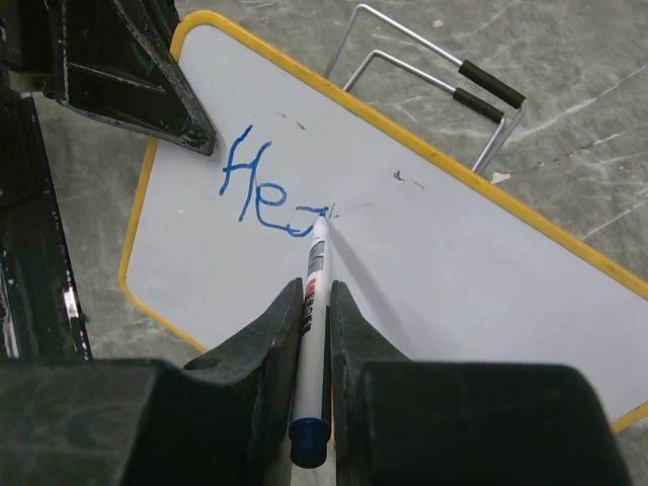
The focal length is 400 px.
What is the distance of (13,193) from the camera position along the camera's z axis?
0.40 meters

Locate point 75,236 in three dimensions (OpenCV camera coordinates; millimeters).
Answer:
(-256, -4, 393)

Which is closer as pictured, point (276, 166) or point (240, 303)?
point (276, 166)

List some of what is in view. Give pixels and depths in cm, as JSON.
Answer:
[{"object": "blue lettering", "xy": [264, 187], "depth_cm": 21.5}, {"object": "white marker", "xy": [313, 303], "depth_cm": 13.4}]

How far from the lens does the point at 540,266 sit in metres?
0.19

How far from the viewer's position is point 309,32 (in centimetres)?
42.0

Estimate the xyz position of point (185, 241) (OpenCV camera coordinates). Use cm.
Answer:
(-8.9, 0.0, 24.1)

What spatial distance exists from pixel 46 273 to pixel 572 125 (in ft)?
1.74

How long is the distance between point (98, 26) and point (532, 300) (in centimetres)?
25.3

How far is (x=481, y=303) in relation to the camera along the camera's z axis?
0.666 ft

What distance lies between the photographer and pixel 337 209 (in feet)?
0.68

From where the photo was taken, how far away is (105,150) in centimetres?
41.0

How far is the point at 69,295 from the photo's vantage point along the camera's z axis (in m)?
0.38

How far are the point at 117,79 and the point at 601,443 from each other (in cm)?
23.9

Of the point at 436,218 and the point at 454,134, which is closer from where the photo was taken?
the point at 436,218

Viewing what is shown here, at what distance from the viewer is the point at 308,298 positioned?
139mm

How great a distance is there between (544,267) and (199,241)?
0.614 ft

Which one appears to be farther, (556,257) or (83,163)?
(83,163)
